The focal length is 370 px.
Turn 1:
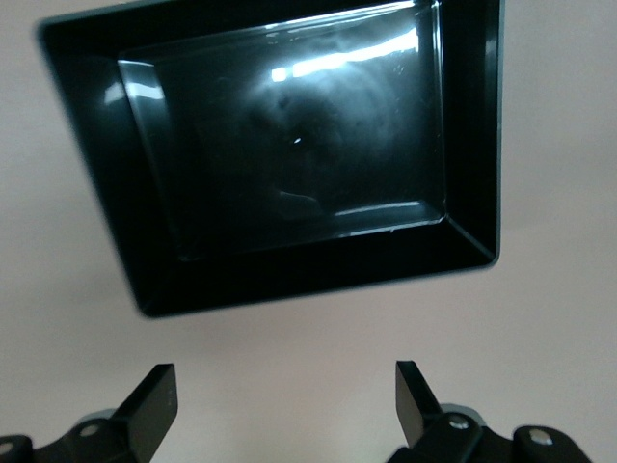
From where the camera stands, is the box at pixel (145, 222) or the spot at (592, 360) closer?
box at pixel (145, 222)
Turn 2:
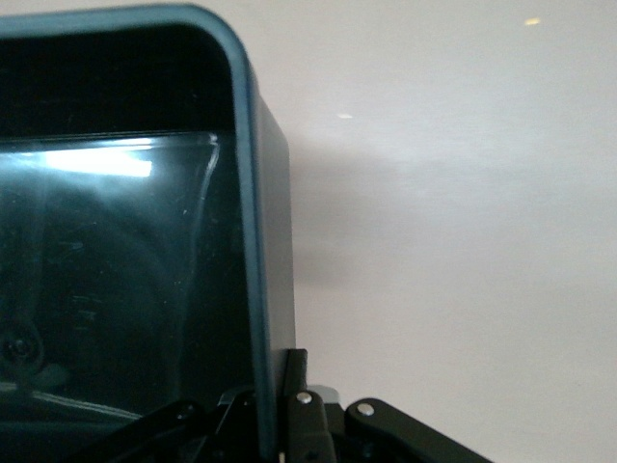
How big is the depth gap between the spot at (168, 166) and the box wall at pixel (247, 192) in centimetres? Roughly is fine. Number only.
12
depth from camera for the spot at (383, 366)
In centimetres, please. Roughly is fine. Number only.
34
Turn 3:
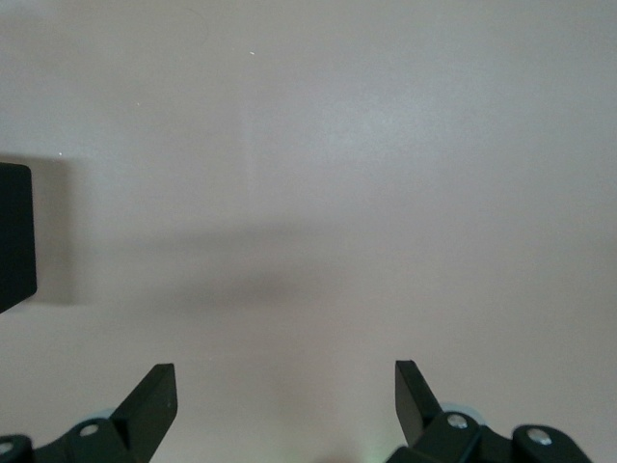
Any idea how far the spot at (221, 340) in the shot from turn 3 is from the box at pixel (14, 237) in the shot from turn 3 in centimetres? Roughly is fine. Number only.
36
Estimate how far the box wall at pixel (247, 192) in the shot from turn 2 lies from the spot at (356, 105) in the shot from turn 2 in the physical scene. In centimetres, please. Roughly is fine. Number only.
24
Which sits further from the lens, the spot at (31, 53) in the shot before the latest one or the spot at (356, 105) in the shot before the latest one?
spot at (356, 105) in the shot before the latest one
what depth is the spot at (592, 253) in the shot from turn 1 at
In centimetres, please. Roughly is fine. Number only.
43
